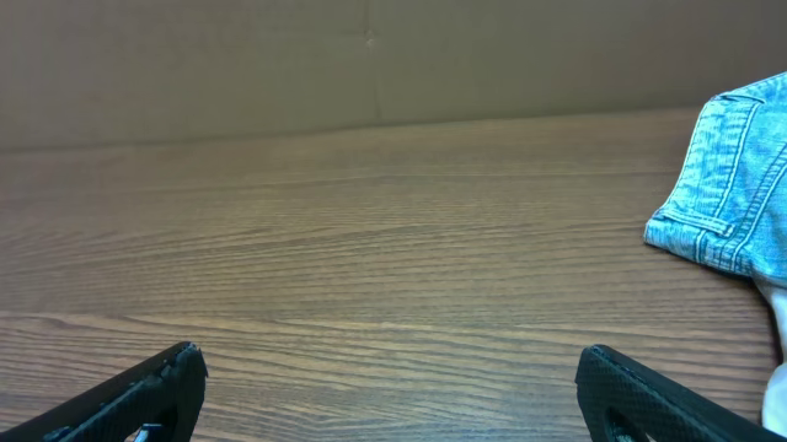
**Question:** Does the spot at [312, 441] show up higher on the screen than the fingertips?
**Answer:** no

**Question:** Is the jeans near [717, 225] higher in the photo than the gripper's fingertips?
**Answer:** yes

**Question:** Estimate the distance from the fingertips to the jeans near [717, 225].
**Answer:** 31 cm

